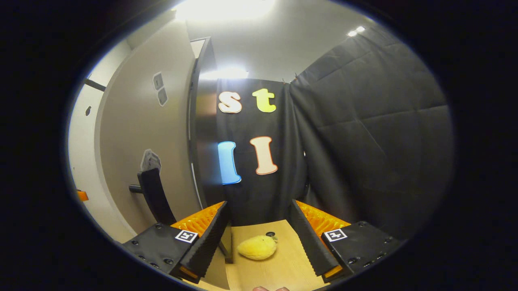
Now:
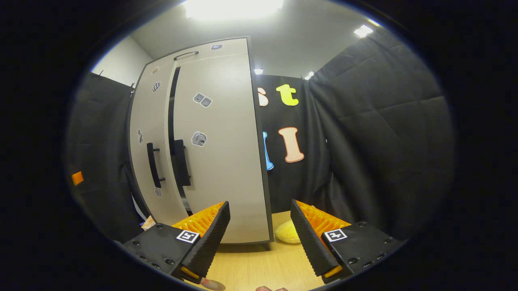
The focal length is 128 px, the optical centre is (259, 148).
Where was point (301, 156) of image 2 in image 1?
[274, 168]
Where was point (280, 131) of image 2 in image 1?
[252, 141]
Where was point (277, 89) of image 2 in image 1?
[254, 93]
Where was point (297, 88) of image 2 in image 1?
[276, 93]
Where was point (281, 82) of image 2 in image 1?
[259, 86]
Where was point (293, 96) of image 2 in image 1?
[270, 102]
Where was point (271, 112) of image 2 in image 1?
[244, 120]
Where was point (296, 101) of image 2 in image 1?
[273, 107]
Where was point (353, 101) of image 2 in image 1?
[334, 109]
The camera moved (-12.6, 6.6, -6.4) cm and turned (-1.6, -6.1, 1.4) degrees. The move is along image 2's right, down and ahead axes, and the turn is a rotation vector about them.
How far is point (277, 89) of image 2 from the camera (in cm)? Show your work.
In image 1: (254, 93)
Lens distortion: too large to triangulate
Depth ≈ 110.8 cm
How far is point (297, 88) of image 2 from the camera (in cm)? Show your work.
In image 1: (276, 93)
Lens distortion: too large to triangulate
Depth ≈ 118.9 cm
